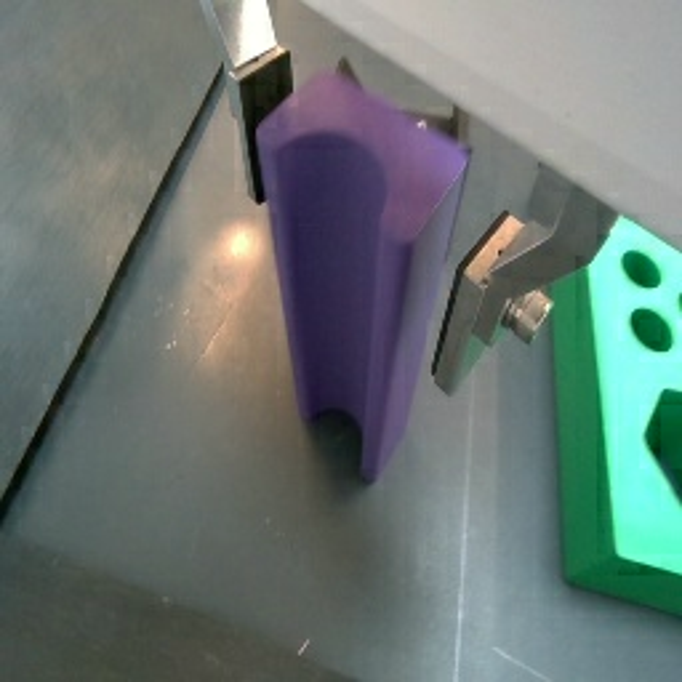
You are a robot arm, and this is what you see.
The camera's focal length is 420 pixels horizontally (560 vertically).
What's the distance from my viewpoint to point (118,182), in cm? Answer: About 30.2 cm.
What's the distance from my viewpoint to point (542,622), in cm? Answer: About 20.6 cm.
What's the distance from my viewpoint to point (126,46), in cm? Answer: About 32.7 cm.
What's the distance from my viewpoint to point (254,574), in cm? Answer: About 21.8 cm.
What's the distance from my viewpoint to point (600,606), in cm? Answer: About 20.9 cm.
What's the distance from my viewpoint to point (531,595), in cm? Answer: About 21.1 cm.
